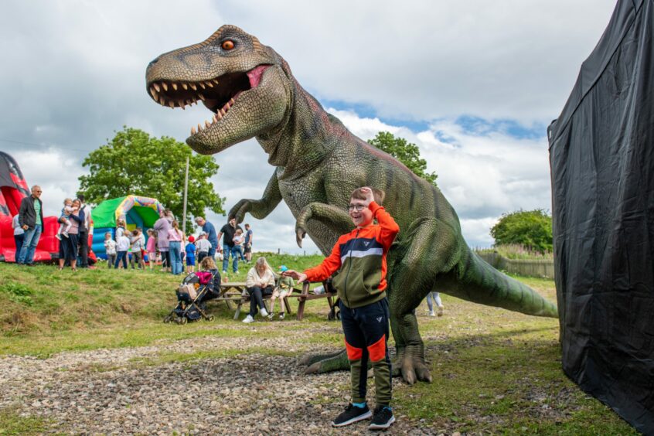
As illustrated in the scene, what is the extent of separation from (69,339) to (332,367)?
4.59 meters

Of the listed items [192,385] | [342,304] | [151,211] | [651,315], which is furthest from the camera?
[151,211]

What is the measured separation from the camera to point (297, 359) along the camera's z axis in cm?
529

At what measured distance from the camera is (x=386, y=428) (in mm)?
3109

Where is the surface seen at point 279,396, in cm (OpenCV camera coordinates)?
(-36, 136, 380)

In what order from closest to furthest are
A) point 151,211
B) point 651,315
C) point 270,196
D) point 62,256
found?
point 651,315, point 270,196, point 62,256, point 151,211

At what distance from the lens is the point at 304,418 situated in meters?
3.34

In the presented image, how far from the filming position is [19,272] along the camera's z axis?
9.35 metres

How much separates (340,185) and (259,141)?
2.59ft

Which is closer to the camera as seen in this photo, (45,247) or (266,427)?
(266,427)

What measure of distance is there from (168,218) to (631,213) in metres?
11.4

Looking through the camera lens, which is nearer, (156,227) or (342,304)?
(342,304)

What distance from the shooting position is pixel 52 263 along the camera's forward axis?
40.2 ft

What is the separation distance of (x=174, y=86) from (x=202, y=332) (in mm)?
5191

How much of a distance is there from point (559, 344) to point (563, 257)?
5.35 feet

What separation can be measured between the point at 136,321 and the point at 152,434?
637 centimetres

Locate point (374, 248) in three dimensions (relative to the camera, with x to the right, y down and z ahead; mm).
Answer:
(305, 196, 3199)

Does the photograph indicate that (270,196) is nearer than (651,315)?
No

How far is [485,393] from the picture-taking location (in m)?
3.79

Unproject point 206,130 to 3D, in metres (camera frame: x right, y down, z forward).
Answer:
(-0.87, -0.63, 3.58)

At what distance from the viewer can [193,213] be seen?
3119cm

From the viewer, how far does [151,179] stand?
29.6 m

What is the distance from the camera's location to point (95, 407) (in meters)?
3.67
